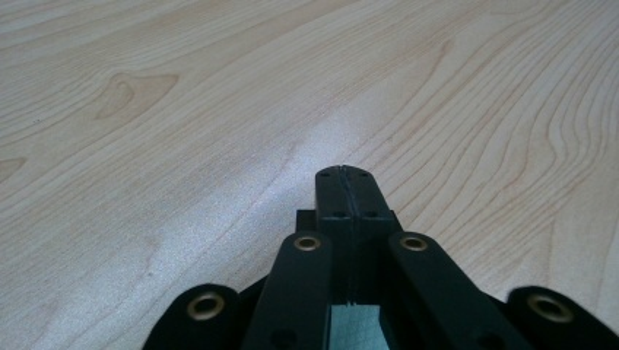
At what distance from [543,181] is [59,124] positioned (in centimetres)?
20.8

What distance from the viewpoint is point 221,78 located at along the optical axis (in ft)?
0.487

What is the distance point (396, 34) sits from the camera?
17.6cm

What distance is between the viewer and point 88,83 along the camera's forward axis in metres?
0.139

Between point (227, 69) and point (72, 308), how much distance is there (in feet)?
0.368

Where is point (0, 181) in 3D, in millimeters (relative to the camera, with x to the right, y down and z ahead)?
(-113, 2, 115)

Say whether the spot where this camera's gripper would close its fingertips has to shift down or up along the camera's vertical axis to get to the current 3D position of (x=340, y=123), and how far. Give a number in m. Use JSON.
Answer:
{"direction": "up", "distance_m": 0.031}

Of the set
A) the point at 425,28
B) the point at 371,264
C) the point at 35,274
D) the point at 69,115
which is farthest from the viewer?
the point at 425,28

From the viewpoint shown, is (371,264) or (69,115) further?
(69,115)

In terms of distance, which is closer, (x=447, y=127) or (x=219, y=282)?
(x=219, y=282)

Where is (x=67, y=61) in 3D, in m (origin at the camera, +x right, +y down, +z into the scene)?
(-0.110, -0.052, 0.143)

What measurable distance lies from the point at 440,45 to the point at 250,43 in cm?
10.4

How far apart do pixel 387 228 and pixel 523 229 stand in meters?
0.083

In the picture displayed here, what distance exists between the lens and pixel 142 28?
158 mm

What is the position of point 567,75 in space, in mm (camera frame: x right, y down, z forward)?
(144, -56, 176)

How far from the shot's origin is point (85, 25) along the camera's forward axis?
0.507 ft

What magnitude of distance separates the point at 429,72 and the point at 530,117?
5.5cm

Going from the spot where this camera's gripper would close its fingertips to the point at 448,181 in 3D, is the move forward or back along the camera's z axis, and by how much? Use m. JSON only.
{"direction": "forward", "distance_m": 0.022}

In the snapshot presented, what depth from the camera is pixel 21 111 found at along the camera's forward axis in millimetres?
129

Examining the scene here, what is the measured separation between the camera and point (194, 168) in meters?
0.126

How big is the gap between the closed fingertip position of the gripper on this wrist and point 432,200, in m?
0.044

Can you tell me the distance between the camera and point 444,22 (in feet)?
0.609

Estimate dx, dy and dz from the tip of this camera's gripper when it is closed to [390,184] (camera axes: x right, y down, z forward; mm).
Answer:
(24, -4, 18)

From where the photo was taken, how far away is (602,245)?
12.9cm

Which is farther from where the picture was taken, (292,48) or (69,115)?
(292,48)

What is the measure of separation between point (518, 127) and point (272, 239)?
0.131 meters

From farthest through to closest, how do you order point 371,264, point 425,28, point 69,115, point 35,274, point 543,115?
point 425,28 > point 543,115 > point 69,115 > point 35,274 > point 371,264
